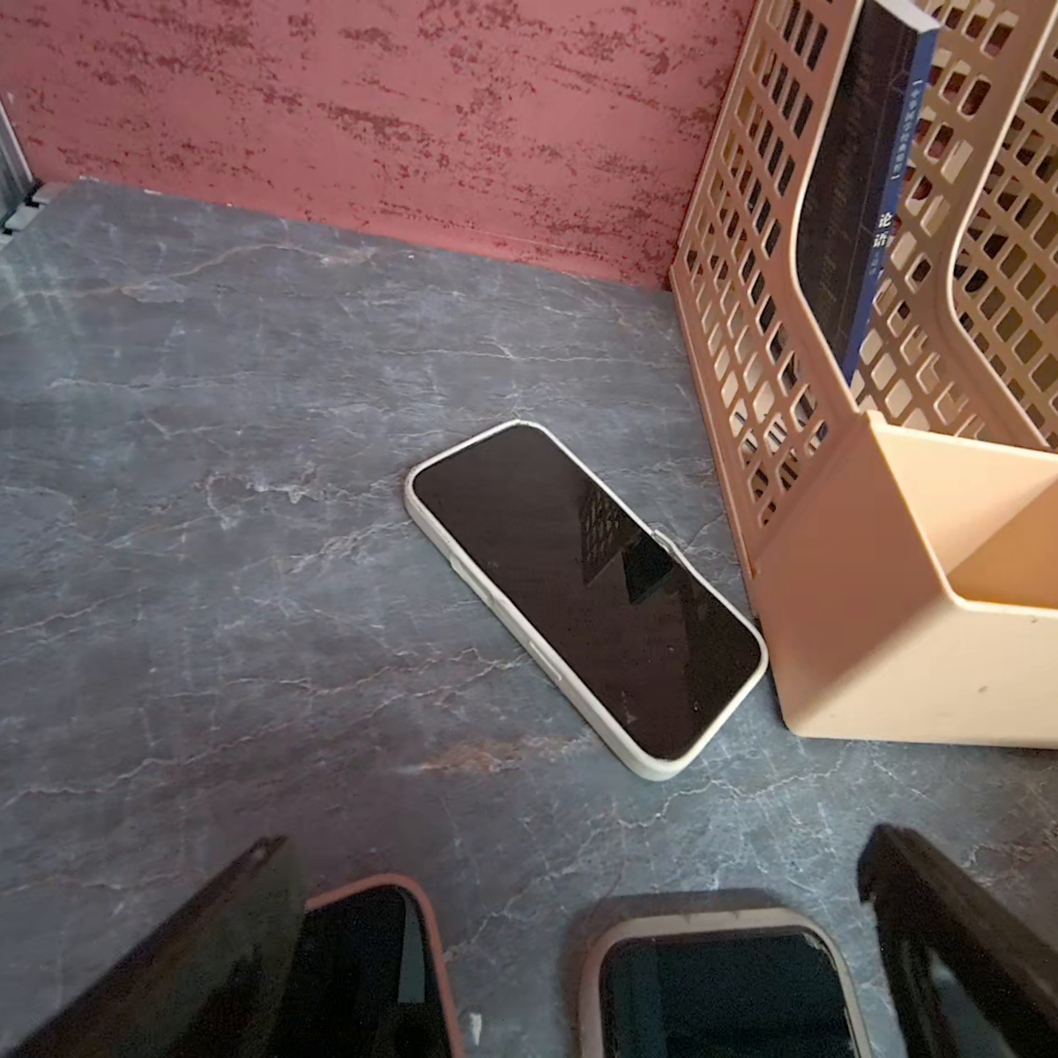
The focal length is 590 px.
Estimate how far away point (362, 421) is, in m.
0.27
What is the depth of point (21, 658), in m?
0.18
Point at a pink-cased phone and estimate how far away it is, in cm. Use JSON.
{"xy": [369, 972], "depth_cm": 14.6}
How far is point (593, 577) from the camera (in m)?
0.24
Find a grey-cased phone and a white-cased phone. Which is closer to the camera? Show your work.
Grey-cased phone: at (718, 989), depth ~ 16.1 cm
White-cased phone: at (585, 597), depth ~ 23.2 cm
Depths: 16.1 < 23.2
Closer: grey-cased phone
